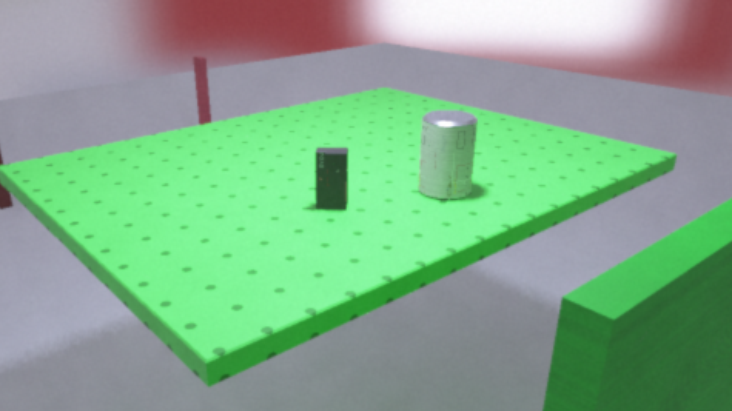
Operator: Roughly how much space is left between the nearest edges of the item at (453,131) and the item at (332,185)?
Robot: 11 cm
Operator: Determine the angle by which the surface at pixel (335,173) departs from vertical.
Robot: 0°
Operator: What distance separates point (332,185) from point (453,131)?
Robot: 17 cm
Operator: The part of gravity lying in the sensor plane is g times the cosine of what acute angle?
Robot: 23°
